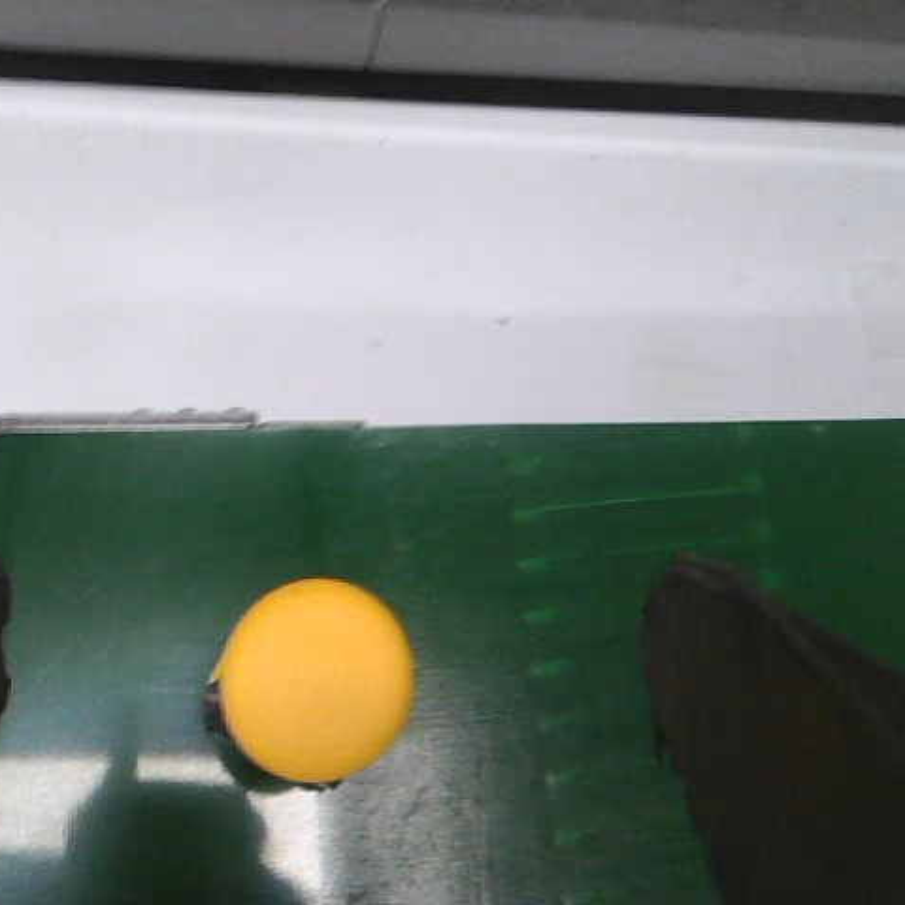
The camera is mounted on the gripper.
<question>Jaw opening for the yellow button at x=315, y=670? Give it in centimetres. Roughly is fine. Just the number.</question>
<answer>4</answer>
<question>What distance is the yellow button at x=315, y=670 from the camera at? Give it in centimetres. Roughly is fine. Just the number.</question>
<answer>20</answer>
